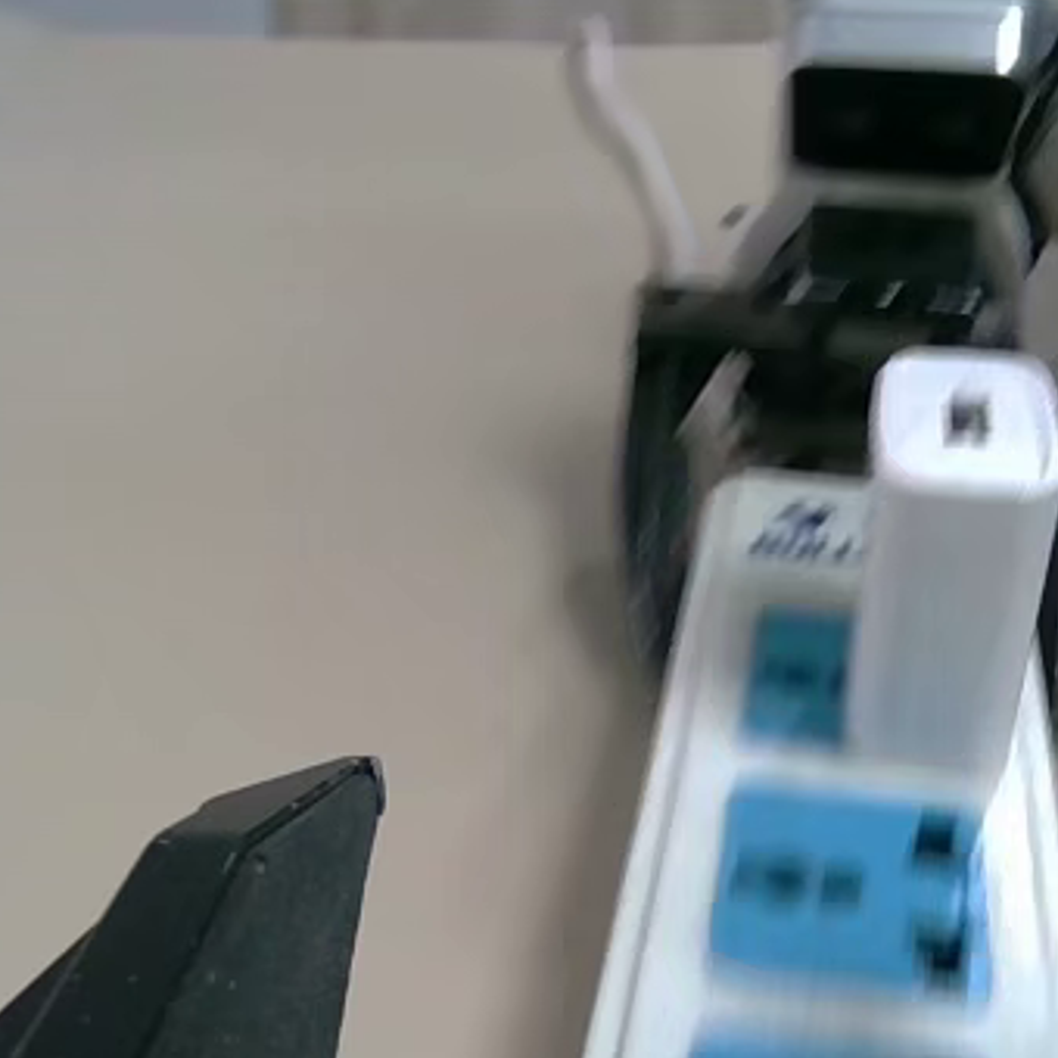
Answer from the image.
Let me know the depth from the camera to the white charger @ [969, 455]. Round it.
6in
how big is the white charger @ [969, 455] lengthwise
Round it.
2in
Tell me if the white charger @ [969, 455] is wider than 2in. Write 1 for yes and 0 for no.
0
